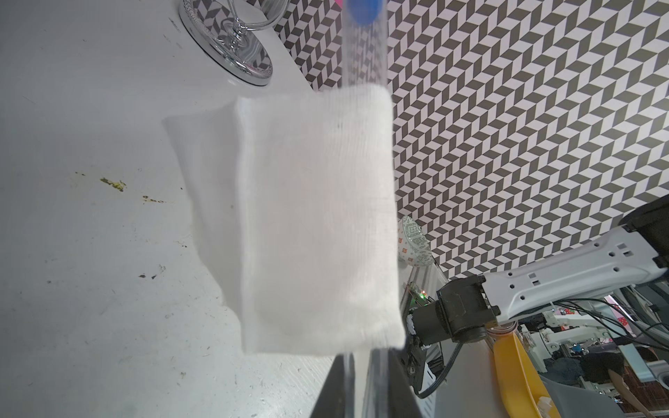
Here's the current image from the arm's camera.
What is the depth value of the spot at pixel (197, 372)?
That's 18.1cm.

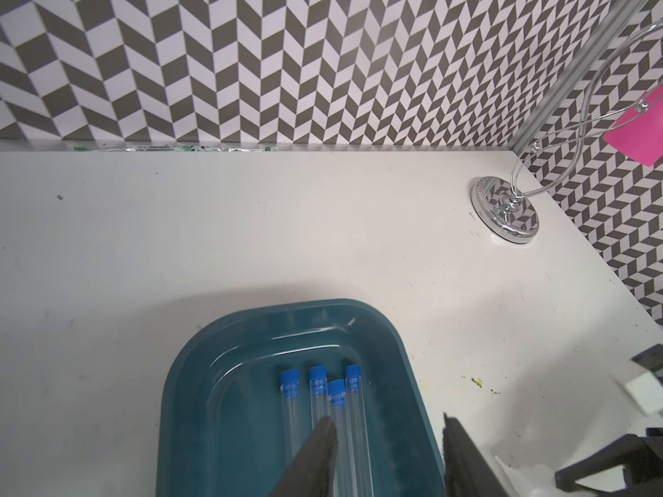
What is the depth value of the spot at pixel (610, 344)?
That's 38.2cm.

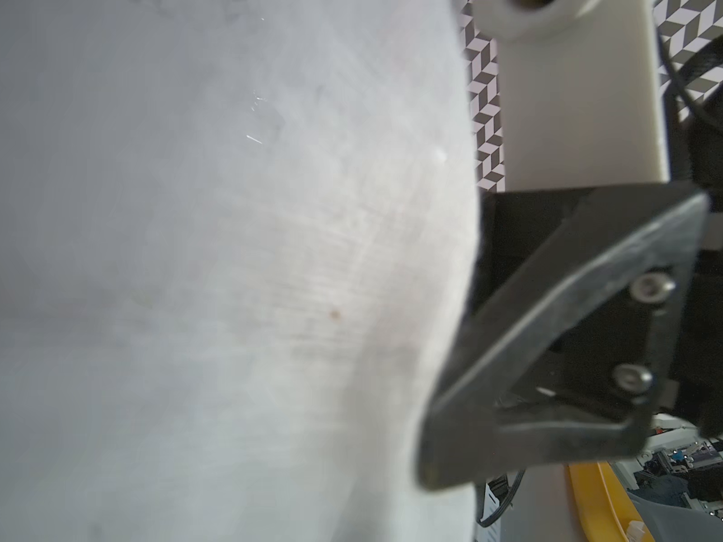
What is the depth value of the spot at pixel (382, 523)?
That's 5.4cm.

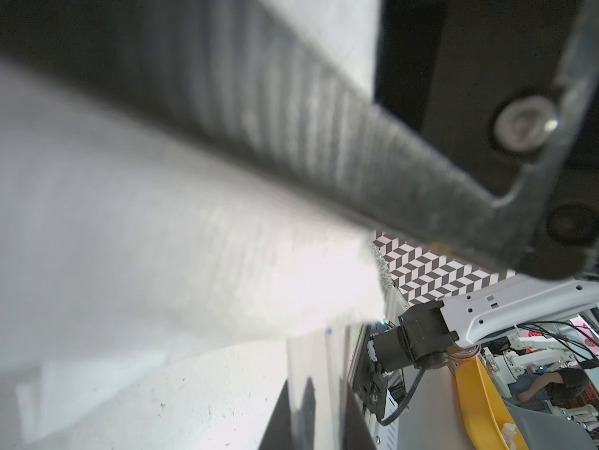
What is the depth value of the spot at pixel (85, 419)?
That's 15.8cm.

